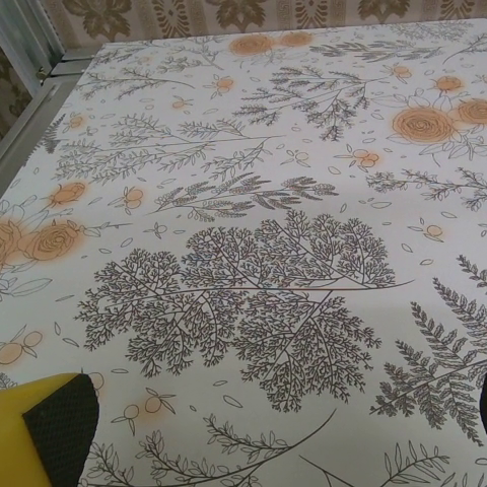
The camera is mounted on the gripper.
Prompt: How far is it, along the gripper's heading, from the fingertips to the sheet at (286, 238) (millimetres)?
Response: Along the gripper's pointing direction, the sheet at (286, 238) lies ahead of the fingertips by 123 millimetres.

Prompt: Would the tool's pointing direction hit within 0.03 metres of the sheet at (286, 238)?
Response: yes

